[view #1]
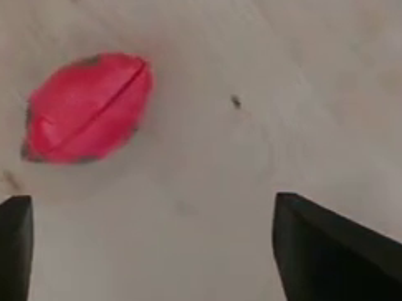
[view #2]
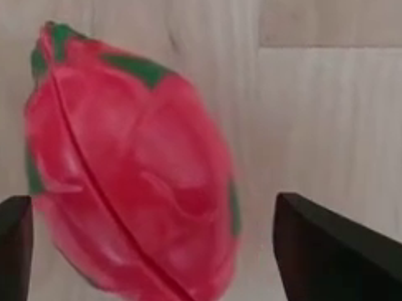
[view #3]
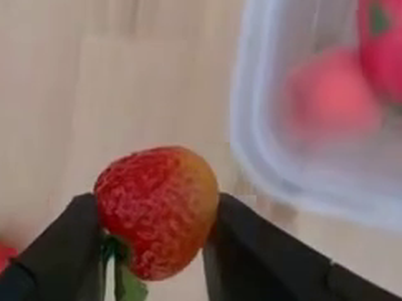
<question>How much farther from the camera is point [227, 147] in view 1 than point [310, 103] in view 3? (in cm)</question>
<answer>11.4 centimeters</answer>
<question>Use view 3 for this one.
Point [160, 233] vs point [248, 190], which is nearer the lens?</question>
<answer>Point [160, 233]</answer>
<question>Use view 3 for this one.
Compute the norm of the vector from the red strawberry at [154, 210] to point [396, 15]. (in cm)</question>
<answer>9.9 centimeters</answer>
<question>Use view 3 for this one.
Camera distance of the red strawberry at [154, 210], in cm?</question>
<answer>9.1 centimeters</answer>
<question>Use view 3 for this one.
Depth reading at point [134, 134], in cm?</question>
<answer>21.3 centimeters</answer>
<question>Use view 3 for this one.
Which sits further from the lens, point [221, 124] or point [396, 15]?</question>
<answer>Point [221, 124]</answer>
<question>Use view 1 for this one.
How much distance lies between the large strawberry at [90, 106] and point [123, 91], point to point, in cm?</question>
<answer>1.6 centimeters</answer>
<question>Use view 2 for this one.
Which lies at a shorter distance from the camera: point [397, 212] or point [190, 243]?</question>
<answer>Point [190, 243]</answer>
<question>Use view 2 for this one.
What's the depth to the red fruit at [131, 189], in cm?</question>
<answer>11.1 centimeters</answer>
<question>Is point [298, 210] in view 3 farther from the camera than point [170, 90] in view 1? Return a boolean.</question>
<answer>False</answer>
